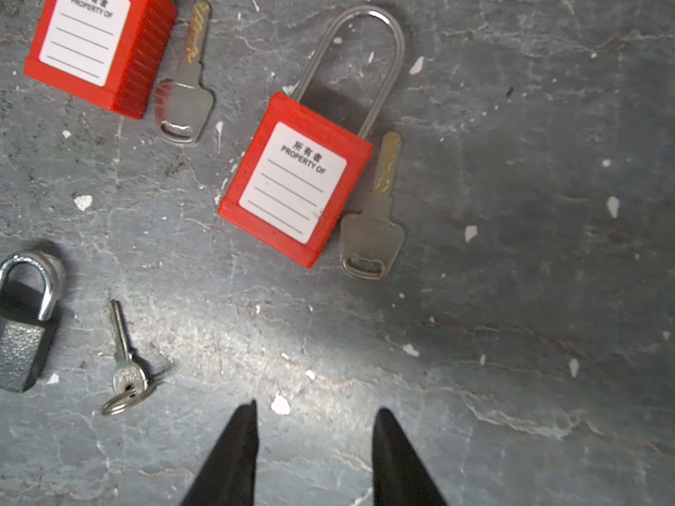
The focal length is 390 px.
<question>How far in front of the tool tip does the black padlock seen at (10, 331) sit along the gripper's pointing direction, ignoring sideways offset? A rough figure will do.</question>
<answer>6 cm ahead.</answer>
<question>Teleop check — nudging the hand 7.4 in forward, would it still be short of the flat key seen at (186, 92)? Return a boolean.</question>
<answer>false</answer>
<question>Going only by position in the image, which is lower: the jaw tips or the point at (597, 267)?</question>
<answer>The jaw tips are lower in the image.</answer>
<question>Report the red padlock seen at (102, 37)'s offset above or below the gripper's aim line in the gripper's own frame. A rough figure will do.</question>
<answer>Shift 7 cm up.</answer>
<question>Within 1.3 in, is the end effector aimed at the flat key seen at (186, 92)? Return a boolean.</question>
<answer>false</answer>
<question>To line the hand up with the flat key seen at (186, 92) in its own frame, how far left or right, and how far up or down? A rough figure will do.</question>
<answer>To line the gripper up with the flat key seen at (186, 92) in its own frame, it should move 5 cm left and 5 cm up.</answer>
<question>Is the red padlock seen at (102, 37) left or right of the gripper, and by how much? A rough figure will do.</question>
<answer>7 cm left, approximately.</answer>
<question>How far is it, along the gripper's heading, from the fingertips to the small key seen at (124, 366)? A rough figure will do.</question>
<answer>Roughly 5 cm ahead of the tips.</answer>
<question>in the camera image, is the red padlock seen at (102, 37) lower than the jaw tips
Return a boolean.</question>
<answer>False.</answer>
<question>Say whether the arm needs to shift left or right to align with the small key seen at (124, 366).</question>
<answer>Going by the photo, left.</answer>
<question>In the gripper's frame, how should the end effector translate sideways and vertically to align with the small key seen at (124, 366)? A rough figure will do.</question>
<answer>It's 8 cm left and 4 cm down in the gripper's frame.</answer>
